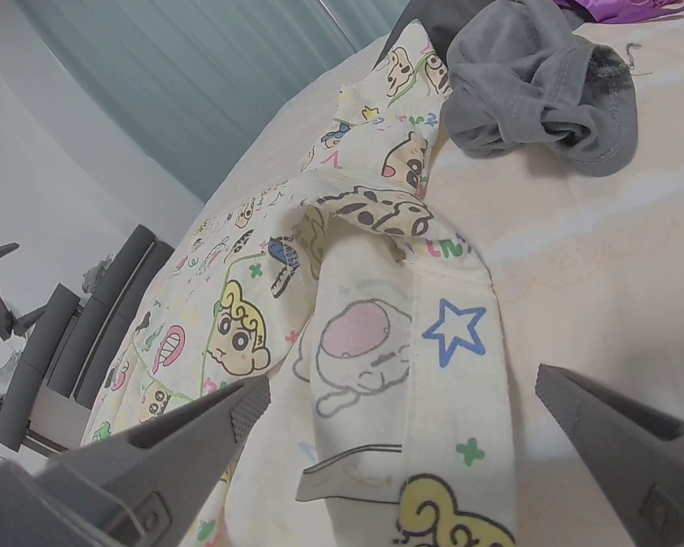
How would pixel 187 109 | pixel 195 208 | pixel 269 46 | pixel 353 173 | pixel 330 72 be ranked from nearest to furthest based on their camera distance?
1. pixel 353 173
2. pixel 330 72
3. pixel 269 46
4. pixel 187 109
5. pixel 195 208

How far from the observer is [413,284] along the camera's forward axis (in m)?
0.116

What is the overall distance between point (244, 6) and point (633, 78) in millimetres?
1631

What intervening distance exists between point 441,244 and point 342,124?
8.06 inches

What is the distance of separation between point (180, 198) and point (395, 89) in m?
2.315

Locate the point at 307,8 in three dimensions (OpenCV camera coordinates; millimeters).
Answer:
(-212, -1184, 987)

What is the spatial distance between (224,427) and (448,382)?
0.068 m

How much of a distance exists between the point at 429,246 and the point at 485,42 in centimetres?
13.8

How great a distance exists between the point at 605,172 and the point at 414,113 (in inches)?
4.80

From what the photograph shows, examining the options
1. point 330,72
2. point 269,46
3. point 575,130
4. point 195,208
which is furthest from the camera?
point 195,208

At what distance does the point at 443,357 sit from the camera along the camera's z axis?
0.092 metres

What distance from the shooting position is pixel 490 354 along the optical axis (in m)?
0.085

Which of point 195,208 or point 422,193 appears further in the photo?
point 195,208

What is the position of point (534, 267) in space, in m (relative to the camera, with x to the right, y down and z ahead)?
(0.069, -0.001, 0.089)

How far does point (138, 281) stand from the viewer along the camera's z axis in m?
1.753

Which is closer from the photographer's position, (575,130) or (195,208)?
(575,130)

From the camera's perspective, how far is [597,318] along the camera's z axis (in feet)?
0.216

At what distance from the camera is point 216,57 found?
1274mm

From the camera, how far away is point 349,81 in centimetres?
55.1

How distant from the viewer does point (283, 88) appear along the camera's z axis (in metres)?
1.375

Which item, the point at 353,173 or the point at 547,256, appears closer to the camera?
the point at 547,256

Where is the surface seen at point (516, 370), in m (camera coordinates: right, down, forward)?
(0.053, 0.032, 0.078)

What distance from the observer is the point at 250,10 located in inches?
40.60
